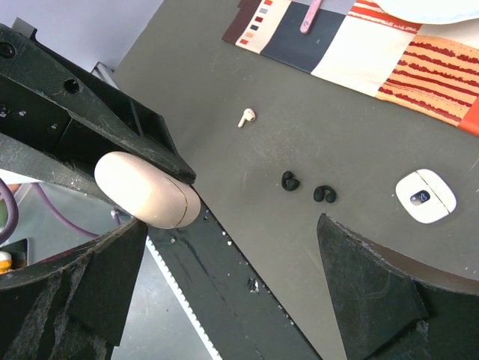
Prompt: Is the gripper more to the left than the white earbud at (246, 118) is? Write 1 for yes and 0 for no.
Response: 1

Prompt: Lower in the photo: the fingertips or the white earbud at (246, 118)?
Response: the fingertips

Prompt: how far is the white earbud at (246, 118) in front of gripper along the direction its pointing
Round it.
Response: about 0.27 m

